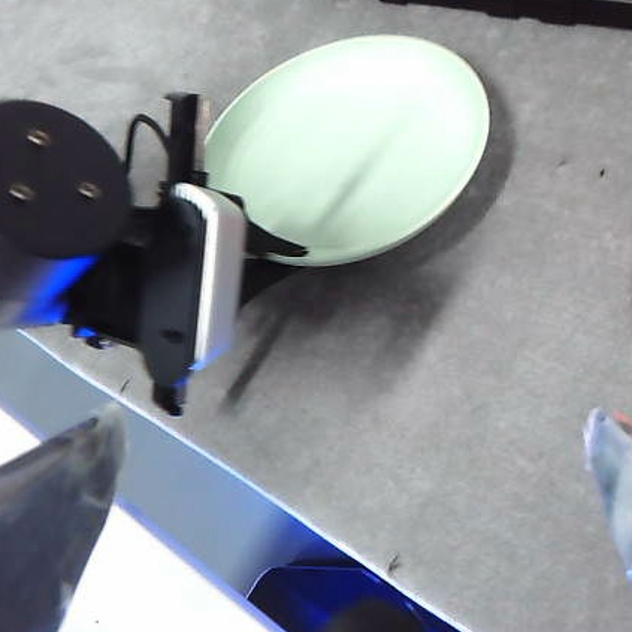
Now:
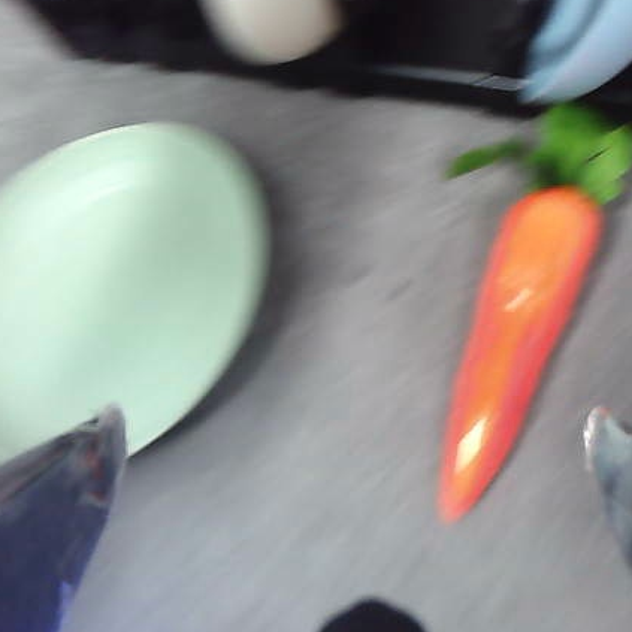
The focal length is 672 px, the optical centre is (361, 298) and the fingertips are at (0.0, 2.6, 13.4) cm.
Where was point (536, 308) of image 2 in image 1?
out of view
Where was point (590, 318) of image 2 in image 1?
out of view
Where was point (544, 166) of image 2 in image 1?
out of view
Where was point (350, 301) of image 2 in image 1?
[556, 180]
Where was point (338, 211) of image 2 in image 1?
[549, 111]
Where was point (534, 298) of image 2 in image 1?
out of view
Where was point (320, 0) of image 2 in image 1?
out of view
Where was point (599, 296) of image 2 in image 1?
out of view
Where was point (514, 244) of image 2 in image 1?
out of view
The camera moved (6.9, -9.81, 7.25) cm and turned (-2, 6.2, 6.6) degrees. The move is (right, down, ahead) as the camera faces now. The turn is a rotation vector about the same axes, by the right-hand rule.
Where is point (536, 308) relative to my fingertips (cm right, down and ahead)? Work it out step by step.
Match in image 1: out of view, so can't triangulate
Depth by eye ~ 28.0 cm
Right of the camera = (x - centre x) * depth / focal length = (536 - 361) * 28.0 / 672 = 7.3 cm
Down from the camera = (y - centre y) * depth / focal length = (308 - 298) * 28.0 / 672 = 0.4 cm
Offset = (right, down, depth) - fingertips = (7.3, 0.4, 28.0) - (0.0, 2.6, 13.4) = (7.3, -2.2, 14.6) cm
If I closed now, would that point be between the fingertips? no
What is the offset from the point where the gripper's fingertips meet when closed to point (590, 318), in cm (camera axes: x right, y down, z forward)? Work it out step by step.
Match in image 1: out of view, so can't triangulate
Depth by eye ~ 30.4 cm
Right of the camera = (x - centre x) * depth / focal length = (590 - 361) * 30.4 / 672 = 10.4 cm
Down from the camera = (y - centre y) * depth / focal length = (318 - 298) * 30.4 / 672 = 0.9 cm
Offset = (right, down, depth) - fingertips = (10.4, 0.9, 30.4) - (0.0, 2.6, 13.4) = (10.4, -1.7, 17.0) cm
If I closed now, would that point be between the fingertips? no
